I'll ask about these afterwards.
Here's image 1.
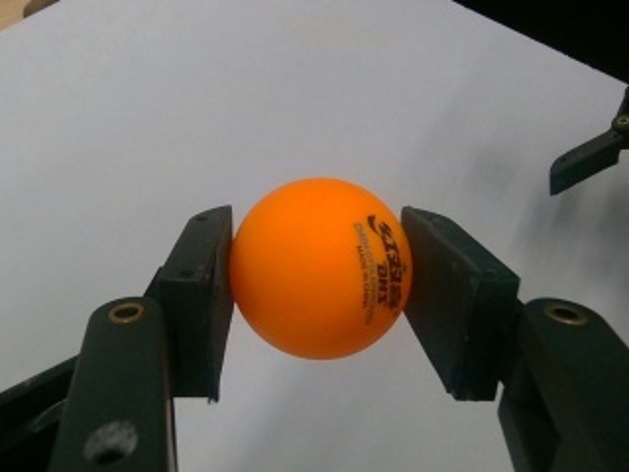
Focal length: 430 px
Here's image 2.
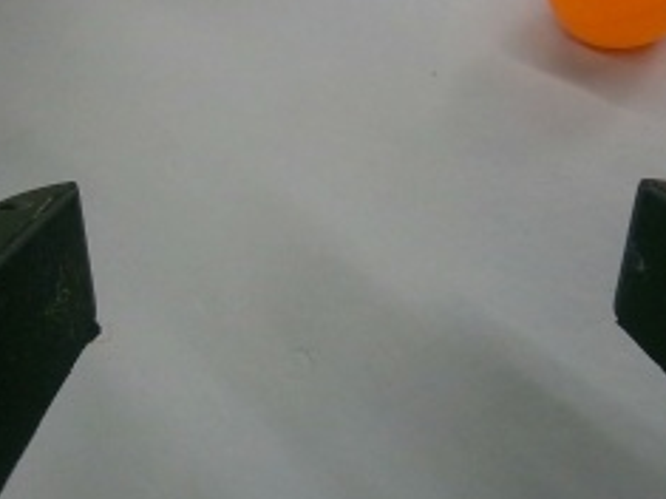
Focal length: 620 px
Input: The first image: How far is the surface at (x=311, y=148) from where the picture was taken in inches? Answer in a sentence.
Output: The depth is 11.2 in.
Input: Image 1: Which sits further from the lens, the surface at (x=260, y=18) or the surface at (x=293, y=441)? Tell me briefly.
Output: Probably the surface at (x=260, y=18).
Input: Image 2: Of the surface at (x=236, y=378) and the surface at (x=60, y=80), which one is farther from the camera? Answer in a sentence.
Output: The surface at (x=60, y=80) is deeper.
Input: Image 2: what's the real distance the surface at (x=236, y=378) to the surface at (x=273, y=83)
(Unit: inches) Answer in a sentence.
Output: My estimate is 3.6 in.
